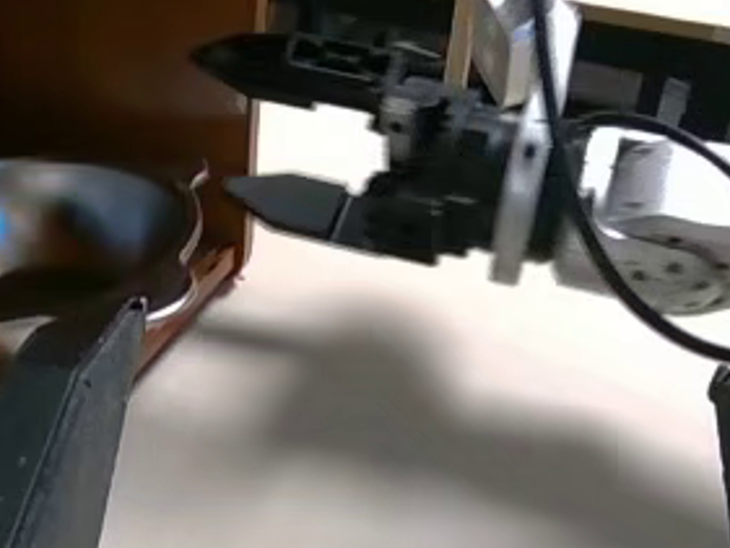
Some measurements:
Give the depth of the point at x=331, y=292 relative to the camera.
48.7cm

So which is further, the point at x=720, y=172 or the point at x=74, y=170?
The point at x=74, y=170

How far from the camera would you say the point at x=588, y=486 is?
37.8cm

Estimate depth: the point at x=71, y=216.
43.0cm

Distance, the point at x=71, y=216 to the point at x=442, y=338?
16.9cm

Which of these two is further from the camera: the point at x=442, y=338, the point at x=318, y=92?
The point at x=442, y=338

